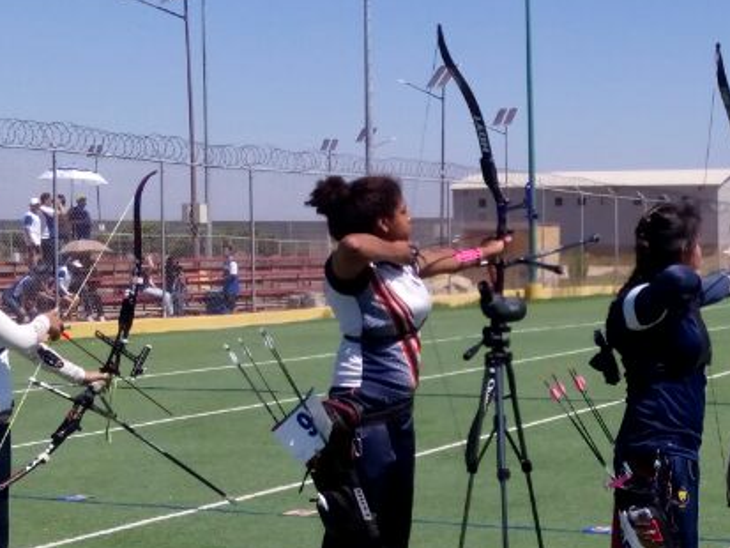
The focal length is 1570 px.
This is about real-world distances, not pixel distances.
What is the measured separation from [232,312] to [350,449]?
985 inches

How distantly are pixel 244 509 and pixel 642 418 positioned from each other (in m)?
5.18

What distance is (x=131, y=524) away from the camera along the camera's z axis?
32.6 feet

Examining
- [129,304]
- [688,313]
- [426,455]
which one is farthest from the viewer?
[426,455]

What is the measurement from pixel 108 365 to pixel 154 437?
22.0 feet

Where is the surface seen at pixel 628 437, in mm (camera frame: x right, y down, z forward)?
(941, 585, 5583)

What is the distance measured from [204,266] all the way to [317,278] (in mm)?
5123

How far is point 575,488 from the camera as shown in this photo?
35.4 ft

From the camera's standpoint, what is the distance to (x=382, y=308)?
599 centimetres

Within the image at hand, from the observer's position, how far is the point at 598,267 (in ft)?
147

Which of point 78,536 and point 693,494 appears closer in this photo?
point 693,494

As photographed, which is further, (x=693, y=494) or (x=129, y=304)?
(x=129, y=304)

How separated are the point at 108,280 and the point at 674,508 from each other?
75.8ft

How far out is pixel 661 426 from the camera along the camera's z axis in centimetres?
554

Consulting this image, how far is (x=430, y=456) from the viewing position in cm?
1246

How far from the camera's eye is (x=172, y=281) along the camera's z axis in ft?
94.0

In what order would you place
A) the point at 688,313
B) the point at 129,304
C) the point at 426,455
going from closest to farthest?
1. the point at 688,313
2. the point at 129,304
3. the point at 426,455

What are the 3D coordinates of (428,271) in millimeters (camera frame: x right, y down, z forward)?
(250, -10, 6188)

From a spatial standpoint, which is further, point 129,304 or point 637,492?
point 129,304

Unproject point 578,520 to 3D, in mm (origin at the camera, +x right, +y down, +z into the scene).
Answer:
(1316, 1529, 9644)

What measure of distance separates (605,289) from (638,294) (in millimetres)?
38241

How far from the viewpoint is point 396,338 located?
603cm

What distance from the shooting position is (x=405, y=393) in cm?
609
